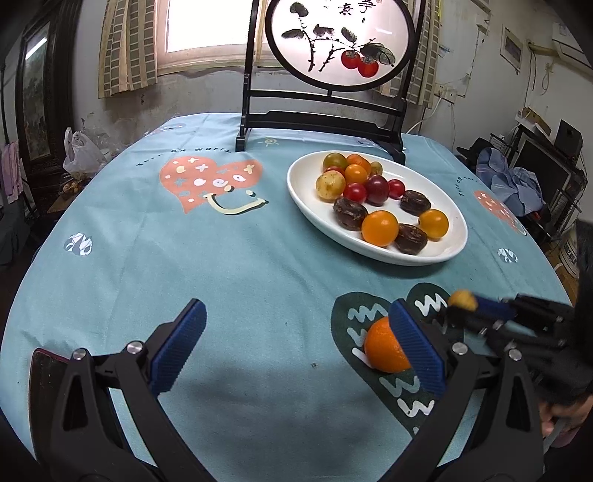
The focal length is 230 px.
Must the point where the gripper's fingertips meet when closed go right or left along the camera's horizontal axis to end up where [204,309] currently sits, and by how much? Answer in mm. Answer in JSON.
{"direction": "left", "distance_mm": 48}

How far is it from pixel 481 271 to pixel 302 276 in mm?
250

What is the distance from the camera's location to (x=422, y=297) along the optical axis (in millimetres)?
200

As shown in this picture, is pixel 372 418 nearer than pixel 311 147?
Yes

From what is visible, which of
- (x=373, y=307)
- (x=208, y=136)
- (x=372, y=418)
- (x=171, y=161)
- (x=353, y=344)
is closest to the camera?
(x=372, y=418)

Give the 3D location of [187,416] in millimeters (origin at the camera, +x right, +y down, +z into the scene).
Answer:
(-73, 122, 103)

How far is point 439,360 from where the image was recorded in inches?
2.42

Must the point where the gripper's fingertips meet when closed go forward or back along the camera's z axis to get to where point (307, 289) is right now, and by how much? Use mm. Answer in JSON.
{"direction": "forward", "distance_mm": 65}

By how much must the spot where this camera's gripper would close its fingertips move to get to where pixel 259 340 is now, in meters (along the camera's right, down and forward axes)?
(-0.028, 0.044, 0.026)

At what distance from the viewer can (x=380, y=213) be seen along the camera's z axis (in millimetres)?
220

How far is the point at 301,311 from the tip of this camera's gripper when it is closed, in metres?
0.056

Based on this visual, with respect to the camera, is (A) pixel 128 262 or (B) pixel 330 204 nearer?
(A) pixel 128 262

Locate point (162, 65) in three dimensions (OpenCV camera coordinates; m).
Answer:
(-0.650, -0.824, 0.730)

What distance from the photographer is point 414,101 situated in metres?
0.810

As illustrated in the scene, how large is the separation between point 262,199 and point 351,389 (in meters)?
0.230

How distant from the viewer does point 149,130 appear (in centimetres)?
91.8

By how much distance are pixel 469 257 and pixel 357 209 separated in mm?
187

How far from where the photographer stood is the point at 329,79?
1.264 ft

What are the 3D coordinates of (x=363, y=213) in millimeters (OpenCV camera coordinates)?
(73, -24, 241)

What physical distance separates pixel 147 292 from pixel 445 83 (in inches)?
57.52

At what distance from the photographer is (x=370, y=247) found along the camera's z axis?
192 mm

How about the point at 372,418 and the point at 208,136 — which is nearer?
the point at 372,418

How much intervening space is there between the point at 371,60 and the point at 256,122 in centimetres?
28.0

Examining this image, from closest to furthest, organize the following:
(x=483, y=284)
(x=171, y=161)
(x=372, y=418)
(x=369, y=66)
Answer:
(x=372, y=418), (x=483, y=284), (x=171, y=161), (x=369, y=66)

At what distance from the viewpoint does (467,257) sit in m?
0.252

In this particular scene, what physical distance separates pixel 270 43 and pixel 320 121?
21.0cm

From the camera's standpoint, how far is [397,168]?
36.5cm
